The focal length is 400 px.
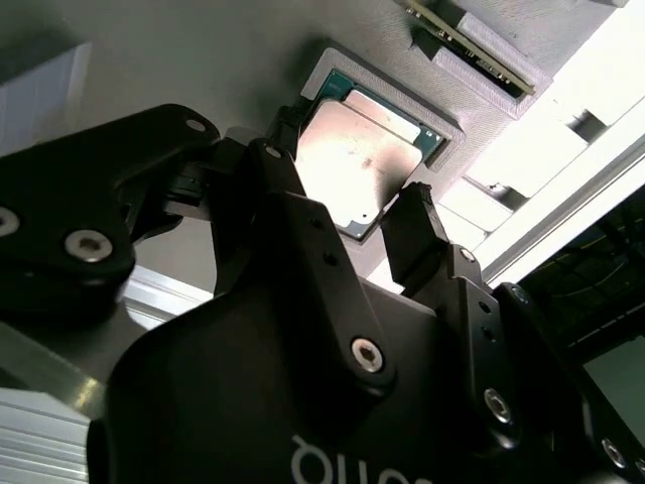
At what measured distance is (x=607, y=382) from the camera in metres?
1.080

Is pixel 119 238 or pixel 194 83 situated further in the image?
pixel 194 83

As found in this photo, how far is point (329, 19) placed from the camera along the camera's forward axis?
12.8cm

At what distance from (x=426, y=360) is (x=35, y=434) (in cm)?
36.7

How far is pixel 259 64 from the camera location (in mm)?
136

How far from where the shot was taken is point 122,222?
7.1cm

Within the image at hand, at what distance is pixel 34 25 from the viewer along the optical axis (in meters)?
0.129

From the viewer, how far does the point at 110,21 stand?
128 millimetres

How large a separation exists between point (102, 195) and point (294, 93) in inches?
3.45

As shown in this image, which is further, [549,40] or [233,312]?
[549,40]

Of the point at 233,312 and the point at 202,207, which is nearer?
the point at 233,312

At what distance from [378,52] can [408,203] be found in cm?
5.3

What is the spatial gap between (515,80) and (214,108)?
10.0 centimetres

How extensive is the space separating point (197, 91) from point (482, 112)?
0.341 ft

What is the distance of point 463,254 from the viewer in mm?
125

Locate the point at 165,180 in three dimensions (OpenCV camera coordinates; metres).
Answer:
(-0.040, -0.015, 0.102)

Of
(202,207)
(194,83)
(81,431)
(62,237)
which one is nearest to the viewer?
(62,237)

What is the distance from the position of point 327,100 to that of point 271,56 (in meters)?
0.025

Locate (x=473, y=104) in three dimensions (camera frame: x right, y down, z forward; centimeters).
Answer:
(5.6, -5.0, 14.5)

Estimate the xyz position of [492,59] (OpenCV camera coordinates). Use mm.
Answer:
(49, -51, 112)

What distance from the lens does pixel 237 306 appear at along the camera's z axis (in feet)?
0.249

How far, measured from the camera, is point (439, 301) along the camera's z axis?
0.356 ft

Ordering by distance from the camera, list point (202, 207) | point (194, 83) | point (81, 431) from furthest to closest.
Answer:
point (81, 431), point (194, 83), point (202, 207)
